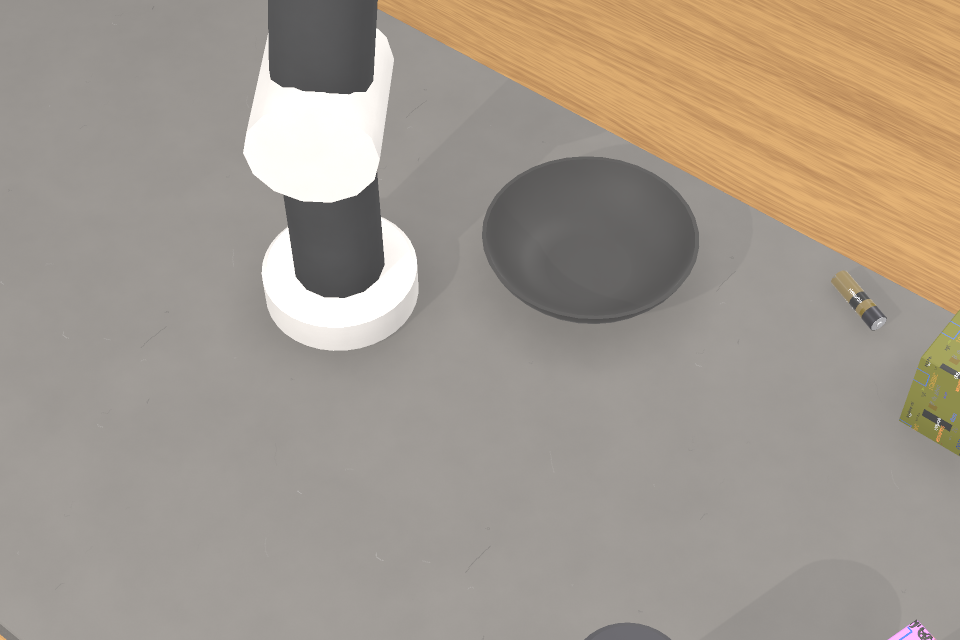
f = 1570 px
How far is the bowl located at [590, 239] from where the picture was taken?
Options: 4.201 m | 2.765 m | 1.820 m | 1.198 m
1.198 m
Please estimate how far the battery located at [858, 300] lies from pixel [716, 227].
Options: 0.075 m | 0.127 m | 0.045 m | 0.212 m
0.127 m
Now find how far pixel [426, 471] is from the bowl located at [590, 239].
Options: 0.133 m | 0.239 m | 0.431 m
0.239 m
